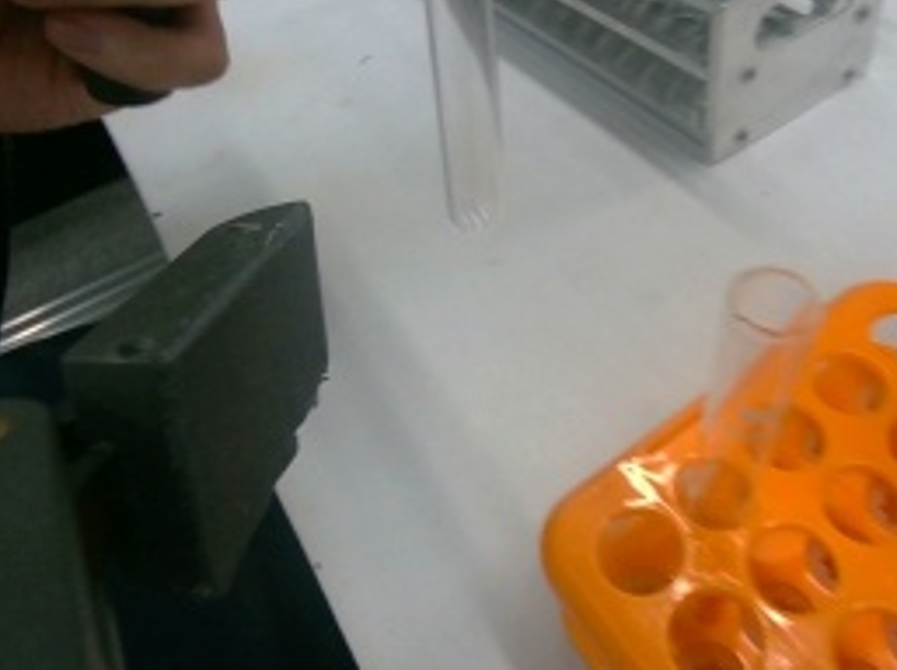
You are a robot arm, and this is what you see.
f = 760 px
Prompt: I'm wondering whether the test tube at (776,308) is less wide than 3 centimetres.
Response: Yes.

